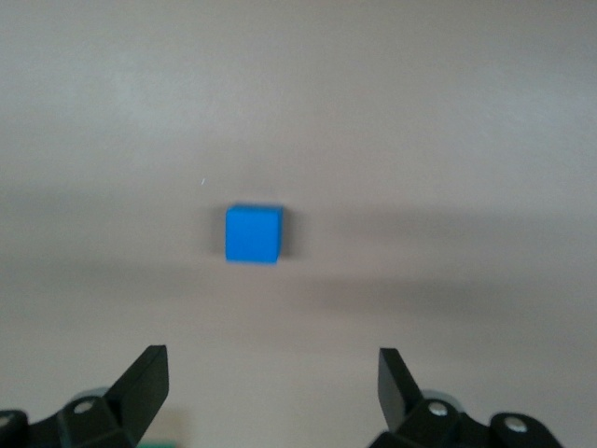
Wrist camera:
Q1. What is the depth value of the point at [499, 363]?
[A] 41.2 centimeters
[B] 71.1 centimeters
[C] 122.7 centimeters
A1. [A]

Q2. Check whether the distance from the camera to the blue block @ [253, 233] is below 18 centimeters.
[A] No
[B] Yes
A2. [A]

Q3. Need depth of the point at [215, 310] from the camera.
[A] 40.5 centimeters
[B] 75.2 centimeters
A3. [A]

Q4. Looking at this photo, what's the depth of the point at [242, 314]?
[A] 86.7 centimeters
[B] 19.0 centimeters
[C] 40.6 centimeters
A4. [C]

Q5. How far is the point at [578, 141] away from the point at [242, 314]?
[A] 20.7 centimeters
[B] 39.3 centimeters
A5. [B]

